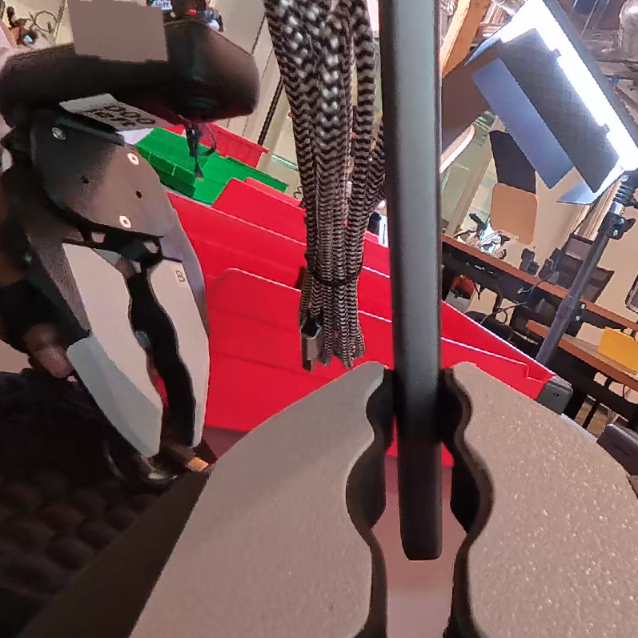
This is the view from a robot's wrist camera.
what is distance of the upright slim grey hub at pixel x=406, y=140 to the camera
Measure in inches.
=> 4.2 inches
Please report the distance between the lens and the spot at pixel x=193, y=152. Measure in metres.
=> 1.338 metres
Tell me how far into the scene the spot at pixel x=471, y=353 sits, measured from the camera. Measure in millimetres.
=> 446 millimetres
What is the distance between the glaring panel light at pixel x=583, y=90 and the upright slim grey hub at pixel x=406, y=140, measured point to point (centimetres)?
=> 90.9 centimetres
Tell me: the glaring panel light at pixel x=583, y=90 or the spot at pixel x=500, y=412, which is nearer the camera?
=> The spot at pixel x=500, y=412
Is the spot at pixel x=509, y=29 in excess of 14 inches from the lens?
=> Yes
